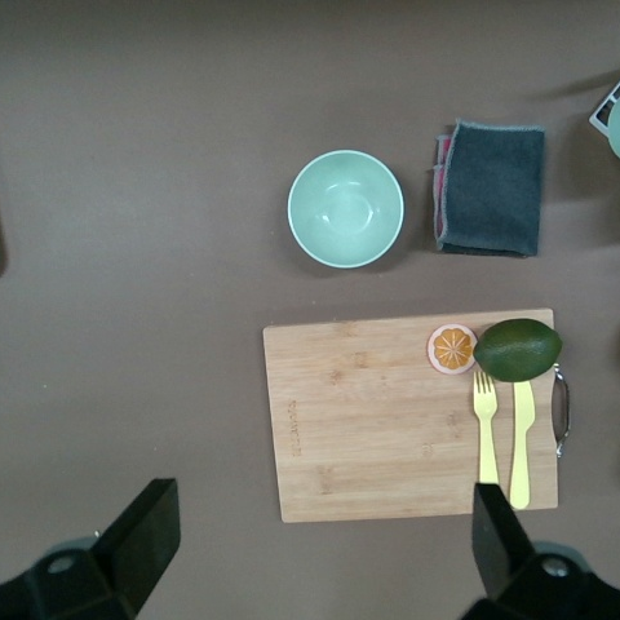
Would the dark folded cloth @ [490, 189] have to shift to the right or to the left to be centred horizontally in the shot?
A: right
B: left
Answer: B
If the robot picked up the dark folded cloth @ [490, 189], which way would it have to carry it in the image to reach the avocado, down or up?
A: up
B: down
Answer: B
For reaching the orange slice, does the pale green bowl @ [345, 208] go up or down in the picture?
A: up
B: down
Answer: B
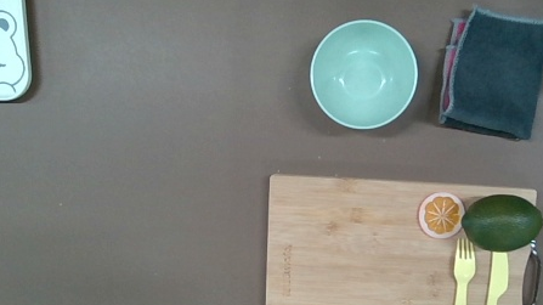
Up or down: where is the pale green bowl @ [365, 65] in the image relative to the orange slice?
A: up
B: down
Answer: A
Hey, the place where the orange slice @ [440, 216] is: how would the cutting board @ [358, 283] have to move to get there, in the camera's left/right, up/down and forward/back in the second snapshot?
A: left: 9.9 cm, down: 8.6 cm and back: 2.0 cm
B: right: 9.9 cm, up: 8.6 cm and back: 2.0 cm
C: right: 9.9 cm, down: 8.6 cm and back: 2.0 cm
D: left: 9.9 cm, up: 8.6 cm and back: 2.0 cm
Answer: B
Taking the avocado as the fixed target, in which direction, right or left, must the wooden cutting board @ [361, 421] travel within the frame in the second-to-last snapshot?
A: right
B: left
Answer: A
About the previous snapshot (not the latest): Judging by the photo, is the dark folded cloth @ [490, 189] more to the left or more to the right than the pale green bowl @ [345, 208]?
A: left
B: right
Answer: B
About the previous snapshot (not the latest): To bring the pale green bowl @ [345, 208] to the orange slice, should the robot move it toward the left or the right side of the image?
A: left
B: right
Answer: B
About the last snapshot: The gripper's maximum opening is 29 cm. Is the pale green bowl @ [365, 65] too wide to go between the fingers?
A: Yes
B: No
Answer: B
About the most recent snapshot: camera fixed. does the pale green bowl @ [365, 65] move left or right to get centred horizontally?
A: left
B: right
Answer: A
